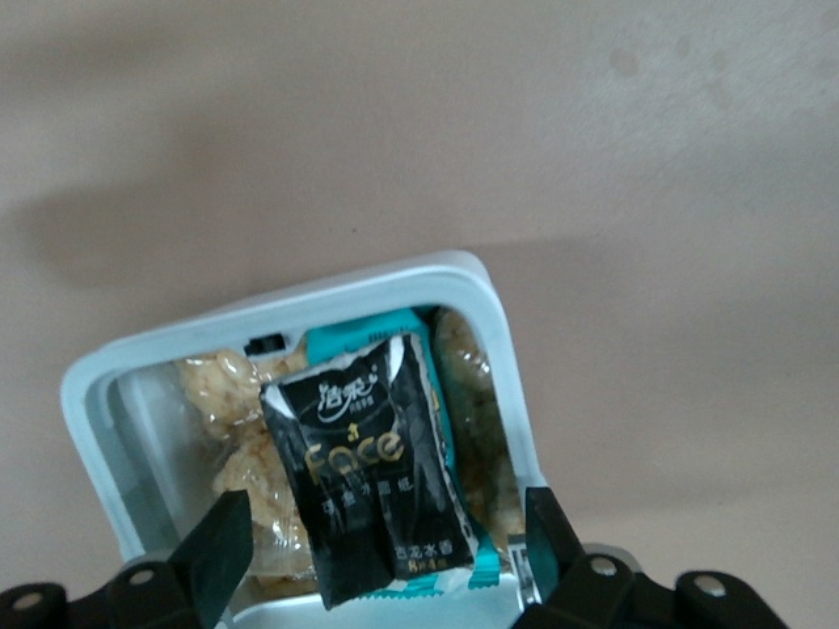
(1) From the wrist cam's point of view, where is the black printed packet at (374,472) relative to the gripper's aim, horizontally and vertically? Roughly is fine.
Solution: left by 4 millimetres / up by 14 millimetres
(2) How much should the hand move in the plane perpendicular to the gripper's axis to point right at the bin at (91,393)? Roughly is fine.
Solution: left by 102 millimetres / up by 32 millimetres
(3) what is distance of the bin at (91,393) to the camera
Roughly is fine.
Solution: approximately 171 millimetres
